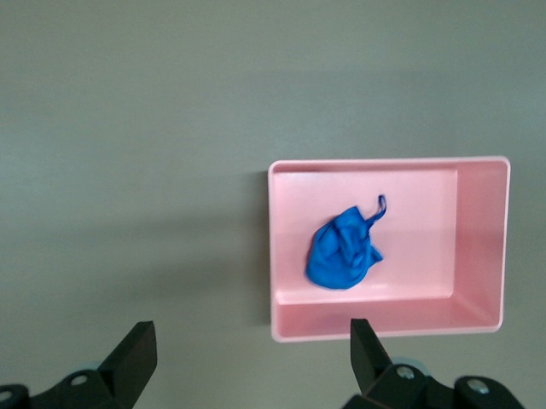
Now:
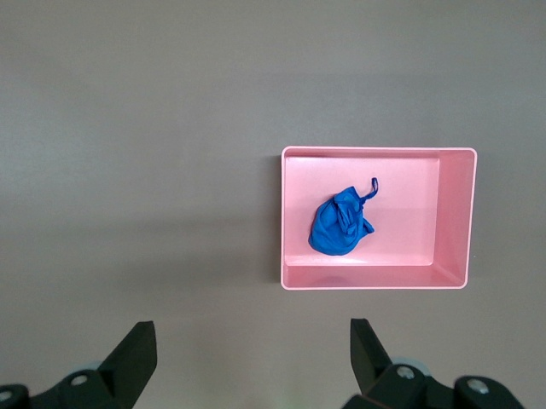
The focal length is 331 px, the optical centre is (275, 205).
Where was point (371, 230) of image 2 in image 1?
[379, 258]
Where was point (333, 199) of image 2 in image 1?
[334, 223]
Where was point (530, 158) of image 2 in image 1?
out of view
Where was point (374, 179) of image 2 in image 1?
[381, 197]
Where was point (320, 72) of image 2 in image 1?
[313, 69]
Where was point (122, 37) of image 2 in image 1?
[67, 30]
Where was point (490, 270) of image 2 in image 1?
[519, 300]
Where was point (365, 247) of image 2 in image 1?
[373, 278]
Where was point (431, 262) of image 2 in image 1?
[451, 294]
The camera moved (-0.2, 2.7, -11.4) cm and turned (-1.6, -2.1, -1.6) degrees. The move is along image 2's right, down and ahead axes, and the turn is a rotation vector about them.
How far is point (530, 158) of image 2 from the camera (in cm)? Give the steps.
Same point in image 1: out of view, so can't triangulate
Estimated depth ≈ 63.1 cm
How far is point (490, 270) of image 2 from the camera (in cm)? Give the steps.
Same point in image 1: (519, 300)
Lens distortion: small
With the camera's turn undone = (519, 300) rotated by (1.6, 2.1, 1.6) degrees = (533, 300)
Disparity in x = 533 - 490 = 43 px
Pixels from centre = 533 - 275 = 258 px
Depth = (focal length · move right - pixels from centre · move ahead) / disparity = (331 · (-0.2) - 258 · (-11.4)) / 43 = (-66.2 - (-2941.2)) / 43 = 2875 / 43 = 66.9 cm
